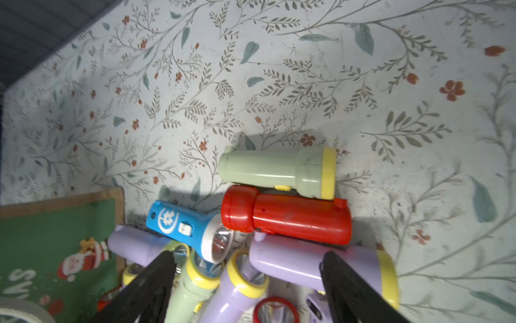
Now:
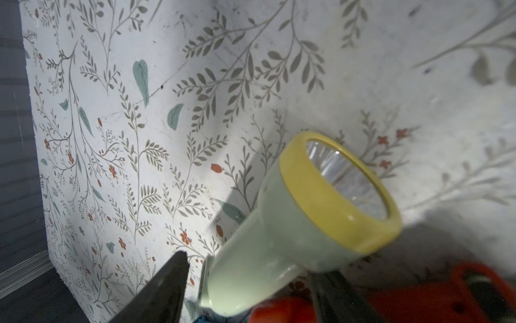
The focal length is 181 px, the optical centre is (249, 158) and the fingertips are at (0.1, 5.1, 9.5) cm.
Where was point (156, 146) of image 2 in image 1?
[228, 86]
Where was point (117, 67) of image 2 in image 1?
[239, 34]
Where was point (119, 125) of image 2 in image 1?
[211, 58]
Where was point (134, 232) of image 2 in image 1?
[158, 123]
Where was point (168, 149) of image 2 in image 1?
[235, 92]
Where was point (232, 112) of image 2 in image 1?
[286, 101]
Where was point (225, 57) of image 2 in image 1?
[300, 78]
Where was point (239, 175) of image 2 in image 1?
[268, 130]
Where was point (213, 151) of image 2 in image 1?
[263, 111]
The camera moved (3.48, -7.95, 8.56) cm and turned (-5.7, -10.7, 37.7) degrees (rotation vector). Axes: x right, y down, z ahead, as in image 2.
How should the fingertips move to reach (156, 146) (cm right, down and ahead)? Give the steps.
Same point in image 1: (228, 86)
Lens distortion: small, but non-square pixels can throw off triangulation
Depth by eye ≈ 14.9 cm
Right of the camera = (x - centre x) * depth / focal length = (156 - 249) * 14.9 / 181 = -7.7 cm
Down from the camera = (y - centre y) * depth / focal length = (146 - 158) * 14.9 / 181 = -1.0 cm
From the fingertips = (right, down, depth) - fingertips = (-7.7, -1.0, 14.9) - (0.1, 5.1, 9.5) = (-7.8, -6.1, 5.4) cm
Between the fingers? no
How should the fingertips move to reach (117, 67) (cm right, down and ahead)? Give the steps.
Same point in image 1: (239, 34)
Lens distortion: small, but non-square pixels can throw off triangulation
Depth by eye ≈ 14.4 cm
Right of the camera ≈ -10.5 cm
Down from the camera ≈ -6.8 cm
From the fingertips = (right, down, depth) - fingertips = (-10.5, -6.8, 14.4) - (0.1, 5.1, 9.5) = (-10.6, -11.9, 4.9) cm
Between the fingers? no
